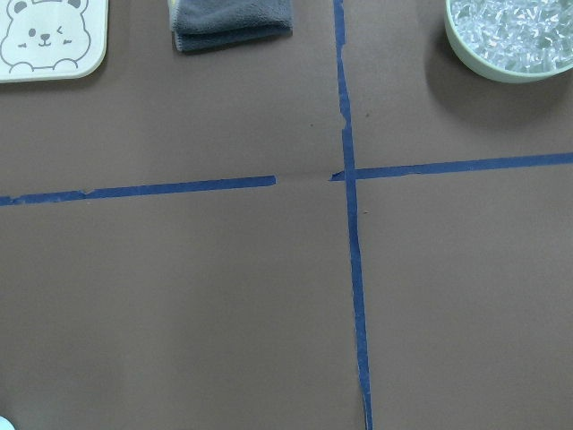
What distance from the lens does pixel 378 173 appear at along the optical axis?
15.59 inches

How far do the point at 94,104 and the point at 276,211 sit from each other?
0.726 feet

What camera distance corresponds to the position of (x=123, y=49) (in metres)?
0.433

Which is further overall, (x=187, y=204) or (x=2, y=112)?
(x=2, y=112)

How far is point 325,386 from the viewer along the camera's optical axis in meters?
0.379

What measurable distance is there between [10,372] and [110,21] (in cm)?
37.1

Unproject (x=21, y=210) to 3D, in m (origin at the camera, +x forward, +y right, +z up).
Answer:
(0.423, -0.273, 0.004)

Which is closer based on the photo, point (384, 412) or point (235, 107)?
point (384, 412)

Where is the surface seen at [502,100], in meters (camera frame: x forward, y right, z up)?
(0.393, 0.204, 0.107)

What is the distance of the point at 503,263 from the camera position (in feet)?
1.238

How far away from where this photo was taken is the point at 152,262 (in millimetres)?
406

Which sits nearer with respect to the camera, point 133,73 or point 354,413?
point 354,413

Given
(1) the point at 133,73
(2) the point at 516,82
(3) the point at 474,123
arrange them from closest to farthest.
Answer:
(2) the point at 516,82, (3) the point at 474,123, (1) the point at 133,73

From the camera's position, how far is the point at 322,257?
0.392 meters

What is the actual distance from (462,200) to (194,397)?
0.311 m

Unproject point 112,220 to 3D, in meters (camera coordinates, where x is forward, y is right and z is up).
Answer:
(0.414, -0.175, -0.007)

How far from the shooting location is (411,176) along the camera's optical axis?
15.47 inches

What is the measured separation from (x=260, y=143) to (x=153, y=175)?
0.112 meters

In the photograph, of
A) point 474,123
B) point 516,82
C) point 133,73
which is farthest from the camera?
point 133,73

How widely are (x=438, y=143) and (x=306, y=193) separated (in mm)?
134

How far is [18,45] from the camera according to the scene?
1.448 ft

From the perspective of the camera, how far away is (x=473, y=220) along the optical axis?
38.4cm

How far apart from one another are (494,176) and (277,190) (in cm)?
20.4
